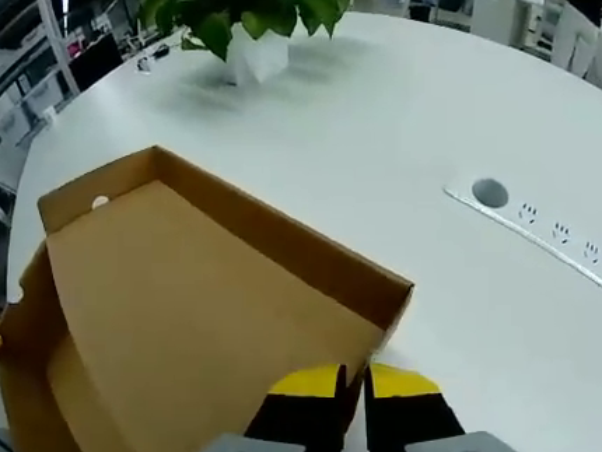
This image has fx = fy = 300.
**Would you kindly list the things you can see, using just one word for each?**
Box, table, plant, pot, sockets, gripper

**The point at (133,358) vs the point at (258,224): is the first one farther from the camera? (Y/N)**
N

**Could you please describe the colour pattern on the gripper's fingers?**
Yellow tips with black below

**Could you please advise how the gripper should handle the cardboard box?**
Grip one of its thin side walls gently so the cardboard doesn't crush or bend.

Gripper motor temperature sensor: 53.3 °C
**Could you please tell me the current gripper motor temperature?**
The gripper motor temperature is 53.3 °C.

